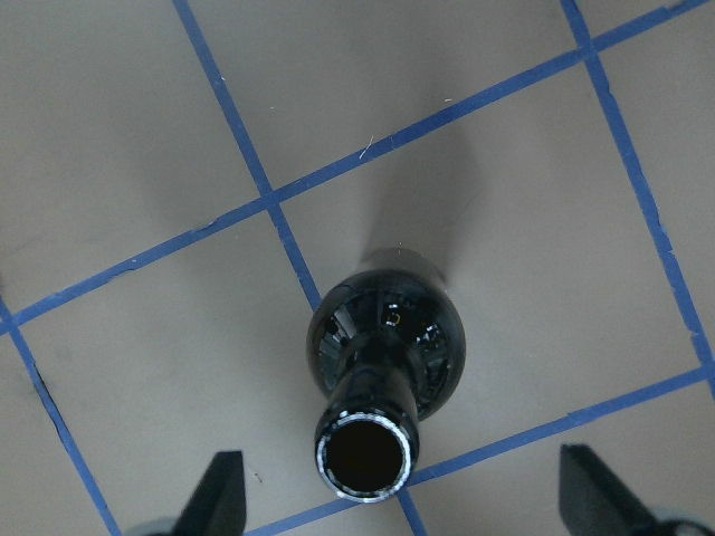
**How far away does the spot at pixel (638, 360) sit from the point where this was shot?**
Roughly 36.8 cm from the viewpoint.

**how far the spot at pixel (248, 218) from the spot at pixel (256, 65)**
Looks like 11.0 cm.

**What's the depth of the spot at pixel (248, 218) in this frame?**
38.5 cm.

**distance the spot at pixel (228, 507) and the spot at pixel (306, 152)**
28.4 cm

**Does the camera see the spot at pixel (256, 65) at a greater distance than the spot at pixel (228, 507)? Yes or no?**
Yes.

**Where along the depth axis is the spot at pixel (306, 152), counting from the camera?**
The depth is 37.4 cm.

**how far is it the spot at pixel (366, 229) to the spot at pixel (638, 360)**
I get 21.6 cm.

